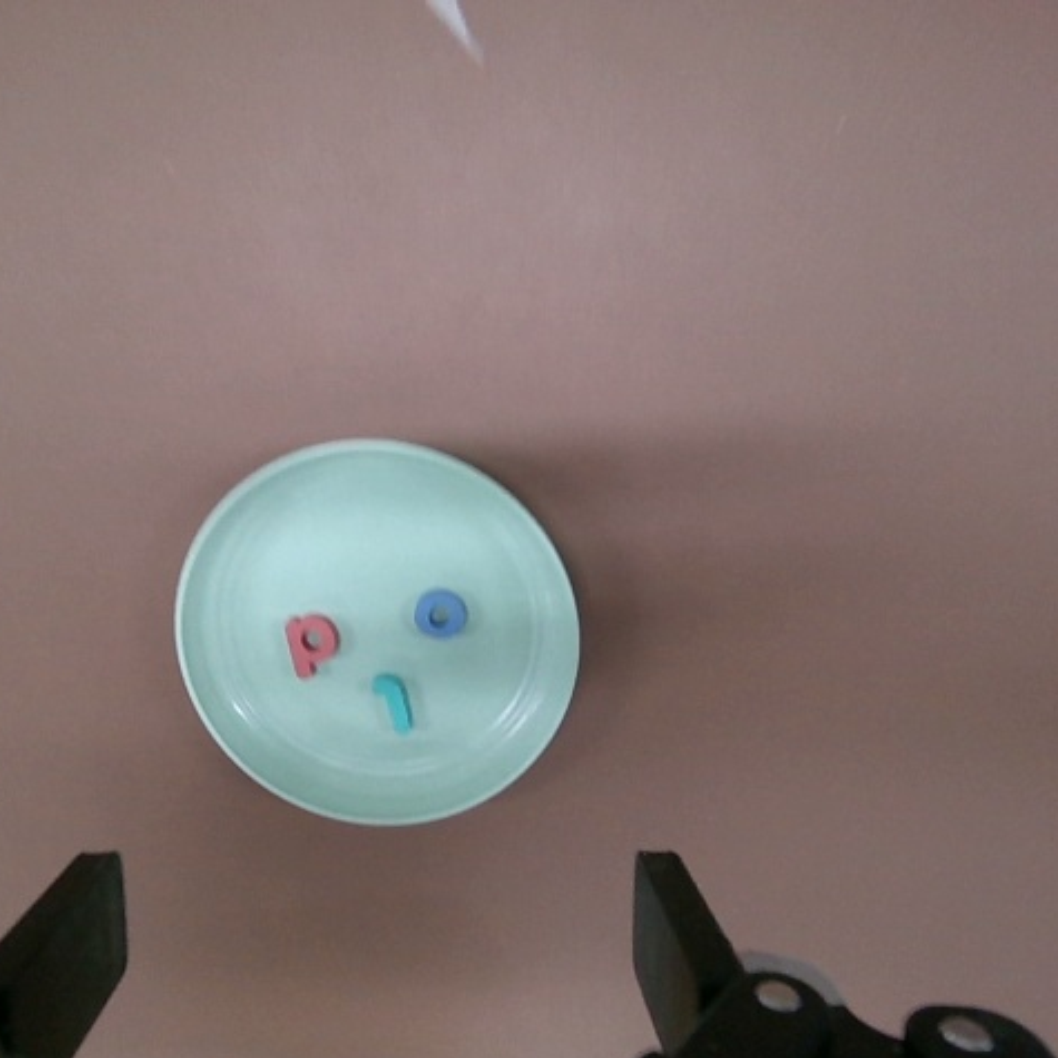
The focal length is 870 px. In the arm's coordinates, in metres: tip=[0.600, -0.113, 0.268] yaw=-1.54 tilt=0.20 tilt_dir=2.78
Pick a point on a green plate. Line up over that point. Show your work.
Green plate: at (344, 533)
Where the gripper would land: (457, 522)
Offset right in the image ≈ -0.056 m
Offset up in the image ≈ -0.005 m
Image right, in the arm's axes = (cos(yaw), sin(yaw)) = (cos(-1.54), sin(-1.54)) = (0.031, -1.000)
Image up, in the arm's axes = (-sin(yaw), cos(yaw)) = (1.000, 0.031)
Move = offset right * image right + offset up * image up = -0.056 * (0.031, -1.000) + (-0.005) * (1.000, 0.031) = (-0.007, 0.056) m
New position = tip + move = (0.600, -0.113) + (-0.007, 0.056) = (0.593, -0.057) m
Distance to move = sqrt((-0.007)^2 + 0.056^2) = 0.056 m
Lined up to begin with (within 0.02 m)? 0.056 >= 0.02, so no
